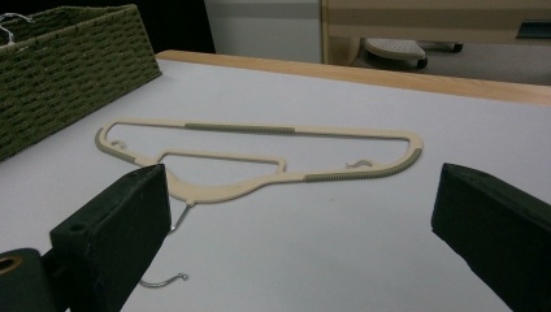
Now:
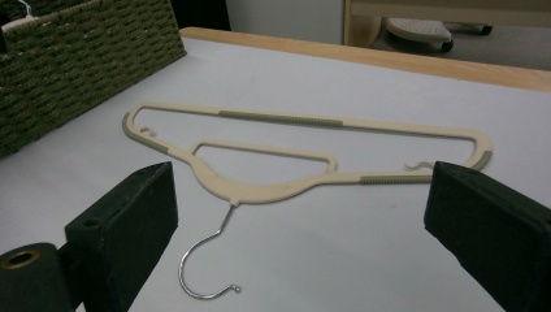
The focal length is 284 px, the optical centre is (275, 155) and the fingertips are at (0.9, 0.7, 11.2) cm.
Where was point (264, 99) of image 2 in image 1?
[228, 112]
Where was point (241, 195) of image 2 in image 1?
[196, 196]
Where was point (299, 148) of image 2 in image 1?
[254, 153]
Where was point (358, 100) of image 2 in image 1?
[311, 110]
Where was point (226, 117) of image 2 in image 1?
[191, 129]
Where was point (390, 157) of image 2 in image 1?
[334, 158]
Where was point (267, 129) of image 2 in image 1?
[227, 138]
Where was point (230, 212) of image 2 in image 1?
[185, 211]
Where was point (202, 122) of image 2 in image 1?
[168, 134]
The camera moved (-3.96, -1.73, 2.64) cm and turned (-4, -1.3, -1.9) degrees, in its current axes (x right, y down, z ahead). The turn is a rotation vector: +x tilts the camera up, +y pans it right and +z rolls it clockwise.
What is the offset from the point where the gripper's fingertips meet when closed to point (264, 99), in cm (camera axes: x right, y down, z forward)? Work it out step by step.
In image 1: (228, 112)
Lens distortion: small
Corrected for the turn = (228, 112) rotated by (4, 1.3, 1.9) degrees = (236, 90)
Parallax in x = 236 - 264 = -28 px
Pixels from centre = 236 - 275 = -39 px
Depth = (focal length · move right - pixels from centre · move ahead) / parallax = (284 · (-3.96) - (-39) · 2.64) / (-28) = (-1124.64 - (-102.96)) / (-28) = -1021.68 / (-28) = 36.5 cm
Right of the camera = (x - centre x) · depth / focal length = (264 - 275) · 36.5 / 284 = -1.4 cm
Down from the camera = (y - centre y) · depth / focal length = (99 - 155) · 36.5 / 284 = -7.2 cm
Offset = (right, down, depth) - fingertips = (-1.4, -7.2, 36.5) - (0.9, 0.7, 11.2) = (-2.3, -7.9, 25.3) cm
Is that point where the fingertips would close? no
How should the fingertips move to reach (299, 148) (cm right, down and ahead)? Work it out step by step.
In image 1: (254, 153)
Lens distortion: small
Corrected for the turn = (254, 153) rotated by (4, 1.3, 1.9) degrees = (261, 133)
Parallax in x = 261 - 299 = -38 px
Pixels from centre = 261 - 275 = -14 px
Depth = (focal length · move right - pixels from centre · move ahead) / parallax = (284 · (-3.96) - (-14) · 2.64) / (-38) = (-1124.64 - (-36.96)) / (-38) = -1087.68 / (-38) = 28.6 cm
Right of the camera = (x - centre x) · depth / focal length = (299 - 275) · 28.6 / 284 = 2.4 cm
Down from the camera = (y - centre y) · depth / focal length = (148 - 155) · 28.6 / 284 = -0.7 cm
Offset = (right, down, depth) - fingertips = (2.4, -0.7, 28.6) - (0.9, 0.7, 11.2) = (1.5, -1.4, 17.4) cm
Is that point where the fingertips would close? no
